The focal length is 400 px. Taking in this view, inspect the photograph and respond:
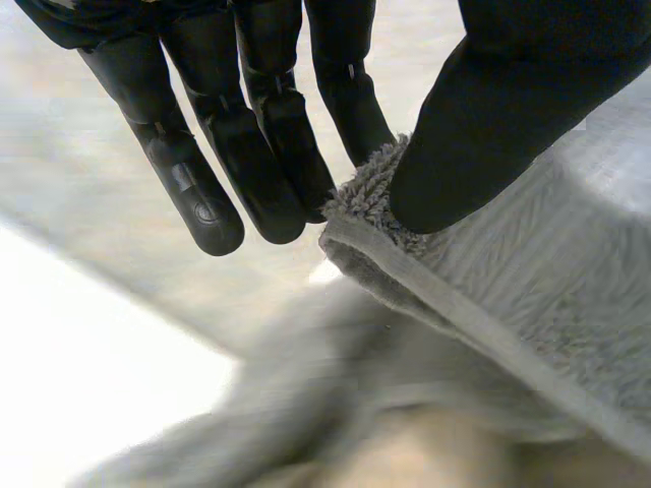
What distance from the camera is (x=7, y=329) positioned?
1.361ft

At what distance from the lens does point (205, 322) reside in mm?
558

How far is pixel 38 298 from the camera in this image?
43.9 cm

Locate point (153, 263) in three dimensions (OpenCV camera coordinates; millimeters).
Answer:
(-229, 22, 527)

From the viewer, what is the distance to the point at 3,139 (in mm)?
463

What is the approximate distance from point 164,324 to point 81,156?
0.23 m

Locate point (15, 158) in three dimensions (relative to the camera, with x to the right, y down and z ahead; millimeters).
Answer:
(-369, -106, 470)

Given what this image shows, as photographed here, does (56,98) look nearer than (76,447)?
No

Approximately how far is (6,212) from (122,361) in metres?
0.24

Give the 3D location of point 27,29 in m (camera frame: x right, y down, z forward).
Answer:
(-0.334, -0.244, 0.444)

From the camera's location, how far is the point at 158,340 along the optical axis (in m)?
0.49

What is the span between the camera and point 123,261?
1.704ft

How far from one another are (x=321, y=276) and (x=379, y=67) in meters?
0.29

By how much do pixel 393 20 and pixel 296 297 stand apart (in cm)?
39.1

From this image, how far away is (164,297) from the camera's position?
53.9 cm

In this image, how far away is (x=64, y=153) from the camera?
0.48 metres

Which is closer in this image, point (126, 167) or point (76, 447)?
point (76, 447)

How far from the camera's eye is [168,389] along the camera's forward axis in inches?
17.70

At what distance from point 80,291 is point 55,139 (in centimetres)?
18.4

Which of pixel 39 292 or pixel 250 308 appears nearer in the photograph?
pixel 39 292

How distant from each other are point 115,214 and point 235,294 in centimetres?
18.5
